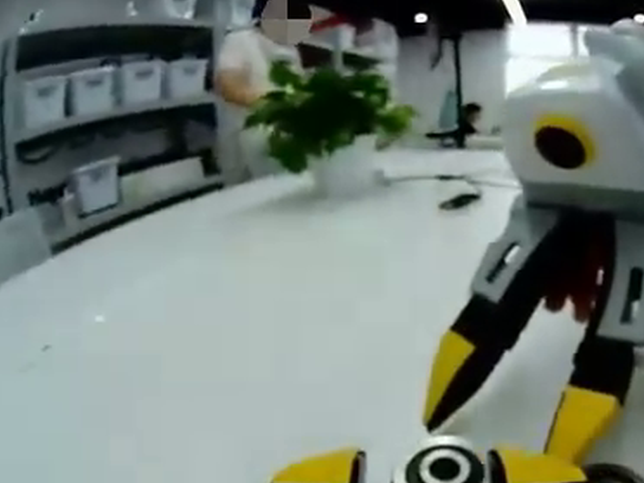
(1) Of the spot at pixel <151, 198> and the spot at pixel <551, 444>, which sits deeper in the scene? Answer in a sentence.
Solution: Of the spot at pixel <151, 198> and the spot at pixel <551, 444>, the more remote from the camera is the spot at pixel <151, 198>.
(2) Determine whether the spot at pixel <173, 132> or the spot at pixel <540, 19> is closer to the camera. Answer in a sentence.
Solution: Of the two, the spot at pixel <173, 132> and the spot at pixel <540, 19>, the one nearest the camera is the spot at pixel <173, 132>.
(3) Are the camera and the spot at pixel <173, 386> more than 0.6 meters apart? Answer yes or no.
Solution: No.
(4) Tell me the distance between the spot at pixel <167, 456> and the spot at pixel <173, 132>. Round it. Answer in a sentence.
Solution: Taking depth into account, the spot at pixel <167, 456> and the spot at pixel <173, 132> are 2.7 meters apart.
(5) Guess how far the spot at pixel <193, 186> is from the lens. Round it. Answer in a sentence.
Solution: Judging by eye, the spot at pixel <193, 186> is 2.4 meters from the camera.
